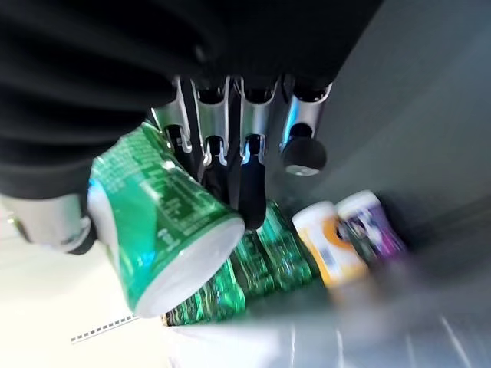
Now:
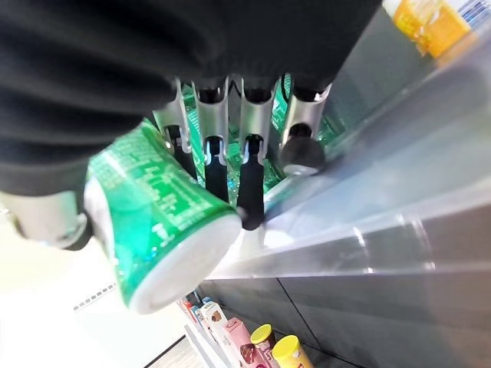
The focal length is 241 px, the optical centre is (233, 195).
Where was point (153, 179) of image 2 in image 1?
moved
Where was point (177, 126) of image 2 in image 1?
on the gripper
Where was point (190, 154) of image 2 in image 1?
on the gripper
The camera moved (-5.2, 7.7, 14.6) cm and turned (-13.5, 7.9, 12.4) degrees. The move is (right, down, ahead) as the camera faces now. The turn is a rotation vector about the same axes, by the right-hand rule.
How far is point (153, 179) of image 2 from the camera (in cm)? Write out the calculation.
In image 1: it moved, so can't triangulate
Estimated depth: about 9.4 cm
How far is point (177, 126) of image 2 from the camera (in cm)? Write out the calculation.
In image 1: it moves with the camera, so can't triangulate
Estimated depth: about 12.0 cm
